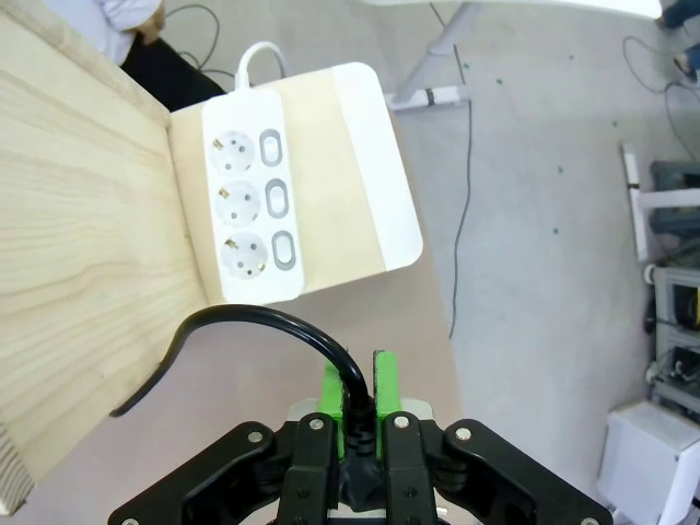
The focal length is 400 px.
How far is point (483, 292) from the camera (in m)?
1.38
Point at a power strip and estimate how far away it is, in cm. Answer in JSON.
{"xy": [253, 201], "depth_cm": 30.9}
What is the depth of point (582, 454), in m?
1.50
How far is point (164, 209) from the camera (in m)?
0.29
